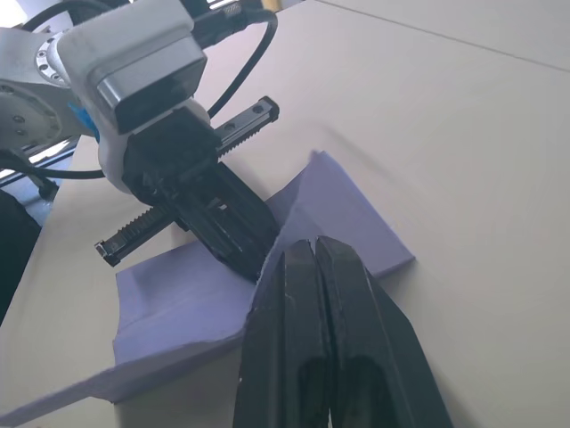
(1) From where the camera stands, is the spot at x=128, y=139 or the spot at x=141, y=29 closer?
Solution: the spot at x=141, y=29
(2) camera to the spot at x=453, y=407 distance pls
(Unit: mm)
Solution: approx. 122 mm
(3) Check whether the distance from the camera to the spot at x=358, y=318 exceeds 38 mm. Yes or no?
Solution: yes
